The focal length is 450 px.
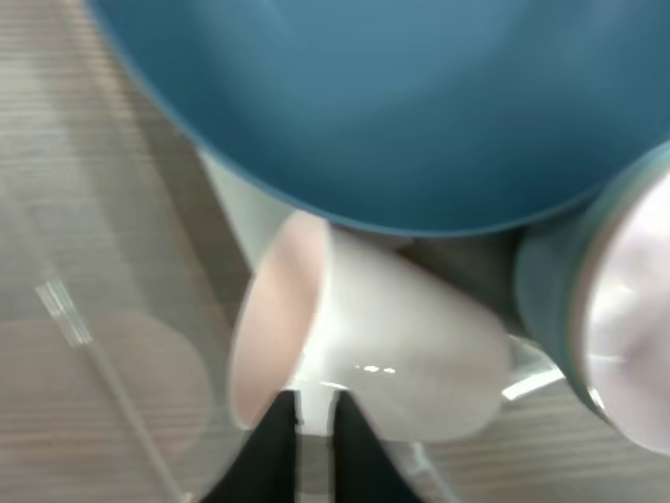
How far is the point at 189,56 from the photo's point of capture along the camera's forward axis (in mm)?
144

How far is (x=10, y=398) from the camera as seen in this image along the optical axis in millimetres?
189

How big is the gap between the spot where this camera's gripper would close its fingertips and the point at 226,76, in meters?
0.114

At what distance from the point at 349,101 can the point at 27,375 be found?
0.577ft

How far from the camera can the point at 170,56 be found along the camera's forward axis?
0.138 m

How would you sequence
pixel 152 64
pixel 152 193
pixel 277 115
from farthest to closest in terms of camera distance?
pixel 152 193 → pixel 277 115 → pixel 152 64

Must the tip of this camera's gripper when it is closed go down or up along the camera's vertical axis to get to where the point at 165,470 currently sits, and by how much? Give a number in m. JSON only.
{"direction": "down", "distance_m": 0.069}

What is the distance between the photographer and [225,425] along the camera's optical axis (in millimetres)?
210

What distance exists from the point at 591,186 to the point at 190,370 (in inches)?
6.79

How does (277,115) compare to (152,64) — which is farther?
(277,115)

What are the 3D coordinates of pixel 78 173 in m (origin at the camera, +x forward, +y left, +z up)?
(0.174, 0.101, 0.030)

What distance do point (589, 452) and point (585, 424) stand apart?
1.9 centimetres

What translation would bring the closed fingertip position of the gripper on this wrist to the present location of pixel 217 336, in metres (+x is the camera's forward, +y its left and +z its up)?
(0.104, 0.048, -0.004)

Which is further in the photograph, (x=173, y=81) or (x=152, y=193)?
(x=152, y=193)

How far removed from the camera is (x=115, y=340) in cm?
19.1

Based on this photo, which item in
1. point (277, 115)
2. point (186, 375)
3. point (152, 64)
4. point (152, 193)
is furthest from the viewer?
point (186, 375)

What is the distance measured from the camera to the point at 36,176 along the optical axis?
17.1 cm

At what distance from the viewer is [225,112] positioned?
14.3 centimetres

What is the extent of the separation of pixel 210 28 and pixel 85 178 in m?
0.076

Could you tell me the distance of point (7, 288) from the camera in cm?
17.8

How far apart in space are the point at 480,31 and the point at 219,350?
0.555 feet

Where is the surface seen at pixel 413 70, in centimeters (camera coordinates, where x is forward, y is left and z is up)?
(17.2, -3.0, 6.8)

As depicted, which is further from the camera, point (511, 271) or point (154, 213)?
point (511, 271)

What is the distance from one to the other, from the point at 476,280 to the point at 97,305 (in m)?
0.167

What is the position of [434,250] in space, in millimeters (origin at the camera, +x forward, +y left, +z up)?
(205, -44, 0)

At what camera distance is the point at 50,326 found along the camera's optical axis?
0.607 feet

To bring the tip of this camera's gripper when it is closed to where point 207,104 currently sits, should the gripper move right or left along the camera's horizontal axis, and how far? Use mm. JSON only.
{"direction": "left", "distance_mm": 35}
